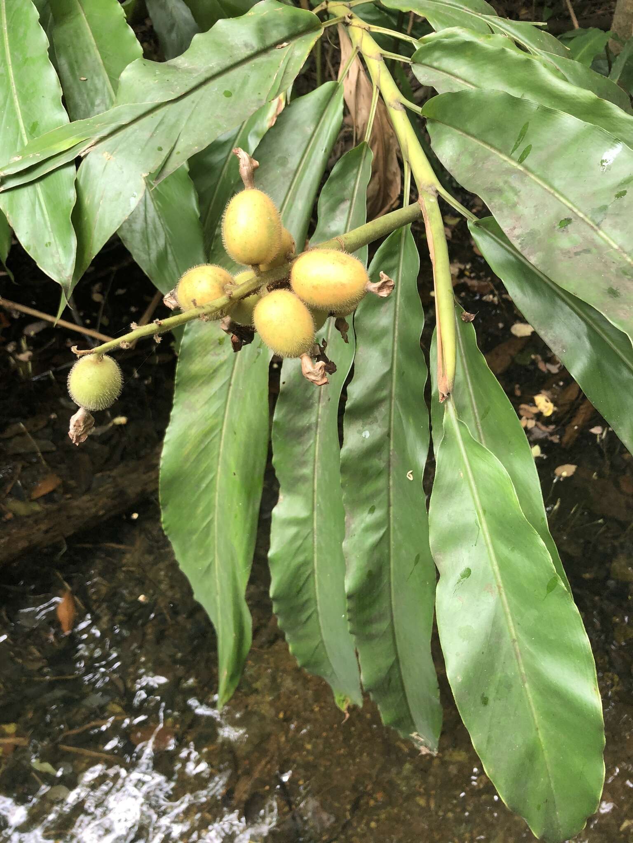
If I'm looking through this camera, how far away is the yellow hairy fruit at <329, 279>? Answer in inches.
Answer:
about 11.3 in
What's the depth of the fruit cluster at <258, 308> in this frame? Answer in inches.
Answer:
about 11.6 in
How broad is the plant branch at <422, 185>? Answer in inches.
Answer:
about 0.4 in
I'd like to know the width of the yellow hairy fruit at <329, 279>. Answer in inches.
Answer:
about 1.1 in
